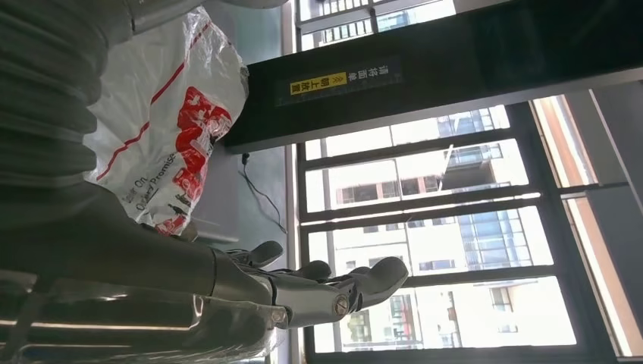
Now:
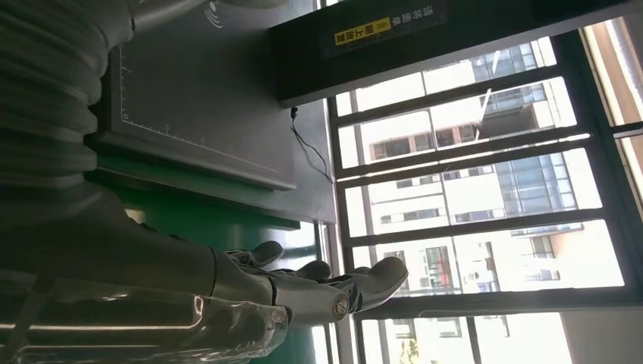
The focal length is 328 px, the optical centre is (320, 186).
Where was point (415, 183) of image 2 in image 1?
[381, 229]
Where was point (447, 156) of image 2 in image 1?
[411, 206]
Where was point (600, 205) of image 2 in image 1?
[551, 261]
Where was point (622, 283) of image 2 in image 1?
[574, 342]
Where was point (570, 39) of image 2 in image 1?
[521, 108]
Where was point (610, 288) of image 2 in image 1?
[565, 347]
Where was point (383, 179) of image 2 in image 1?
[348, 225]
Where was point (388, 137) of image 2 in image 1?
[356, 183]
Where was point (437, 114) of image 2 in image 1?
[403, 164]
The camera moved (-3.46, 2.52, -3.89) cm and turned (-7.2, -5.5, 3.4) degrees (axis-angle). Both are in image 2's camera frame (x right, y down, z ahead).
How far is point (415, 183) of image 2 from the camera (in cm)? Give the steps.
In image 1: (381, 229)
Lens distortion: small
Without the rotation = (381, 229) rotated by (7.2, 5.5, -3.4) degrees = (415, 183)
Parallax in x = 415 − 415 = 0 px, too small to triangulate
Estimated depth ≈ 305.7 cm
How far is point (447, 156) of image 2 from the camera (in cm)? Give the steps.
In image 1: (411, 206)
Lens distortion: small
Without the rotation = (411, 206) rotated by (7.2, 5.5, -3.4) degrees = (446, 158)
Parallax in y = 158 − 156 = 2 px, too small to triangulate
Estimated depth ≈ 294.6 cm
